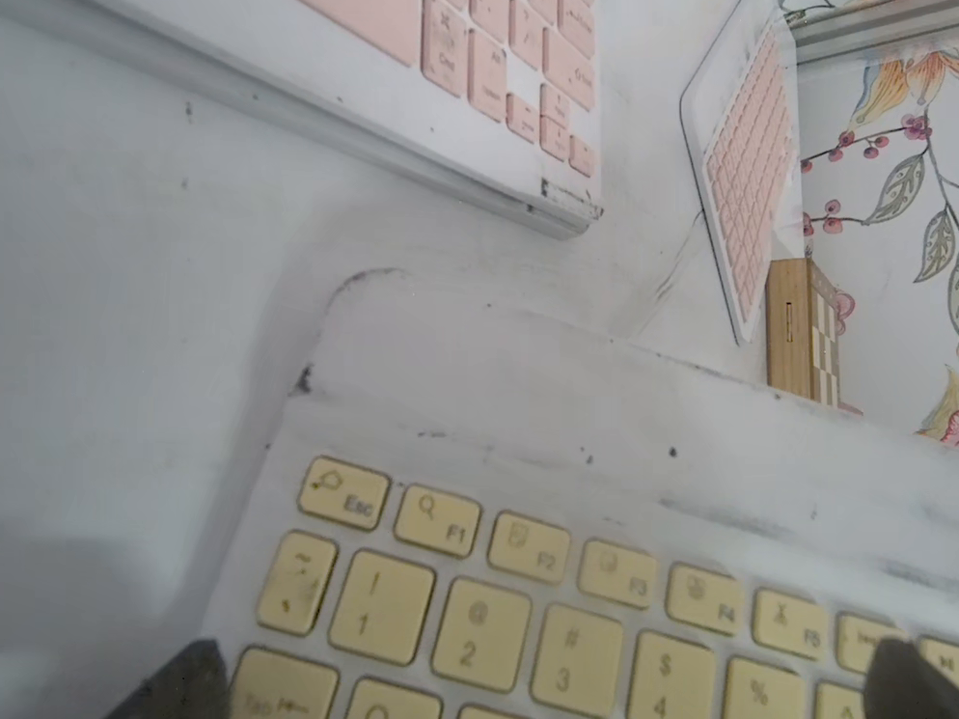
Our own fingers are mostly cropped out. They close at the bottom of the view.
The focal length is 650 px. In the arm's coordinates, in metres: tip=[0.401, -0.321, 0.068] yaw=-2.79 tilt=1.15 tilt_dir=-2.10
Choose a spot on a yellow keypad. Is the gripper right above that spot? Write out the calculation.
Yellow keypad: pixel (280, 686)
Spot straight below the gripper: (537, 676)
Offset right in the picture ≈ -0.022 m
Offset up in the picture ≈ 0.001 m
Picture right, in the arm's axes = (cos(yaw), sin(yaw)) = (cos(-2.79), sin(-2.79)) = (-0.939, -0.344)
Picture up, in the arm's axes = (-sin(yaw), cos(yaw)) = (0.344, -0.939)
Move = offset right × picture right + offset up × picture up = -0.022 × (-0.939, -0.344) + 0.001 × (0.344, -0.939) = (0.021, 0.007) m
New position = tip + move = (0.401, -0.321) + (0.021, 0.007) = (0.422, -0.314) m
Length of the move = √(0.021² + 0.007²) = 0.022 m
Lined up (within 0.02 m)? 0.022 ≥ 0.02, so no
